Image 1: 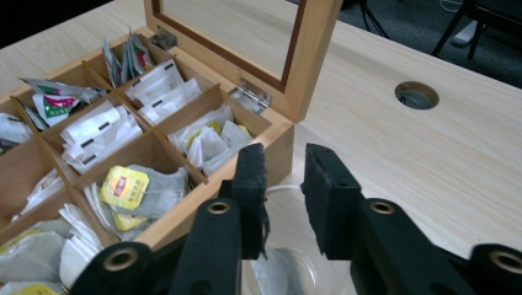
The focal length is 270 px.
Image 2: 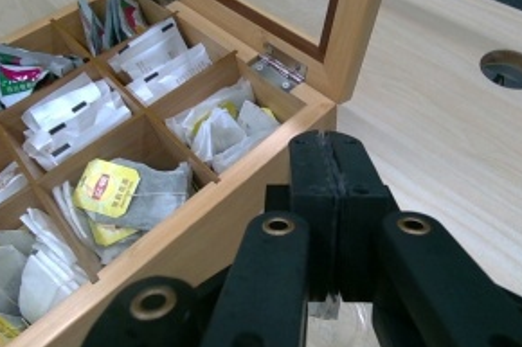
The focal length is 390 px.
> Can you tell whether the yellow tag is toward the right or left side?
left
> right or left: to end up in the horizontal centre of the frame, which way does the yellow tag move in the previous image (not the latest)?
right
